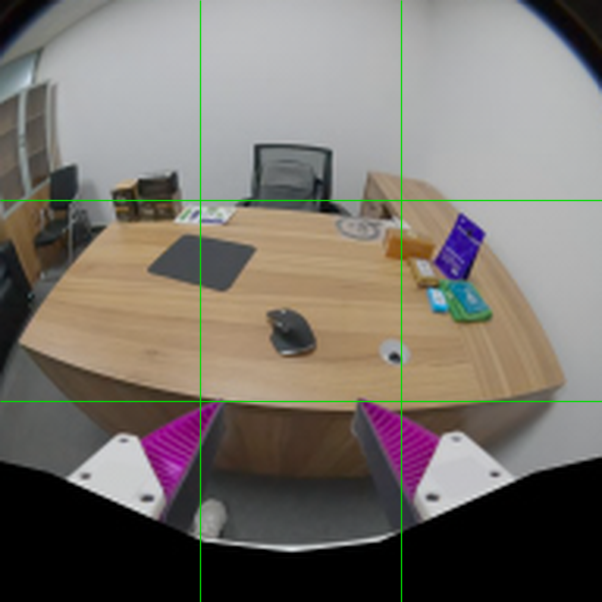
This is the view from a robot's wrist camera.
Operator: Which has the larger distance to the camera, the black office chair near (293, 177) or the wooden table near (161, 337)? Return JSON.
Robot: {"estimate": "black office chair"}
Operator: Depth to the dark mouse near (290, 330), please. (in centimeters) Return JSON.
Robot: {"estimate_cm": 51.9}
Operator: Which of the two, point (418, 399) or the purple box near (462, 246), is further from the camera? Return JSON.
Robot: {"estimate": "purple box near (462, 246)"}
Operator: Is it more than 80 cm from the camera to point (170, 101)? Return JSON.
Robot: {"estimate": true}
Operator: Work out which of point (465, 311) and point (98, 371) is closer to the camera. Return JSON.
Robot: {"estimate": "point (98, 371)"}
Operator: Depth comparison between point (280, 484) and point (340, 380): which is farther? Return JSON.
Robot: {"estimate": "point (280, 484)"}
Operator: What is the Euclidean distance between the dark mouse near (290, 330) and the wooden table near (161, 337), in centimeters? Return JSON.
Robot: {"estimate_cm": 27.0}
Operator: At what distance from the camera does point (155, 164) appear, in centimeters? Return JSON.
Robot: {"estimate_cm": 180.8}
